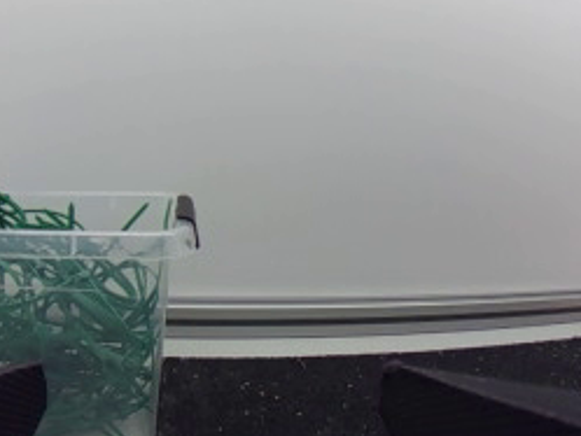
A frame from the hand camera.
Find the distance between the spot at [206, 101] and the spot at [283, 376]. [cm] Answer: 31.7cm
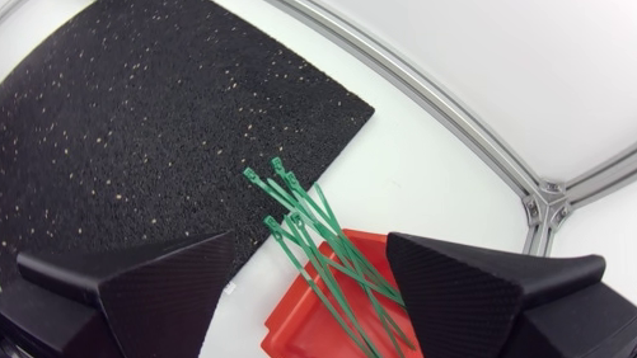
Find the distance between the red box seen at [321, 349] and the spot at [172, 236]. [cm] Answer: 21.0cm
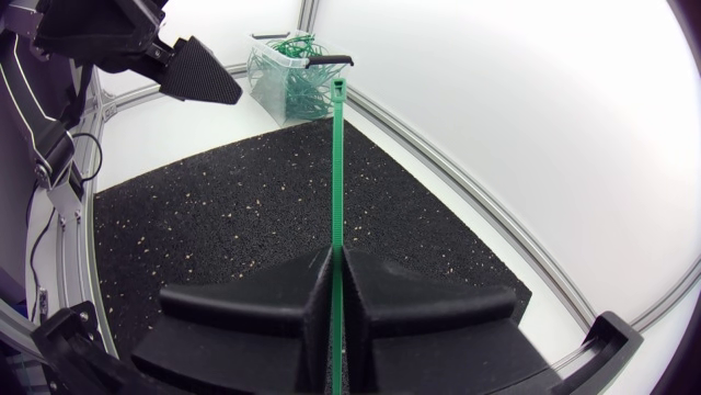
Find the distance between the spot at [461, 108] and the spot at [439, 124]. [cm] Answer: 7.3cm
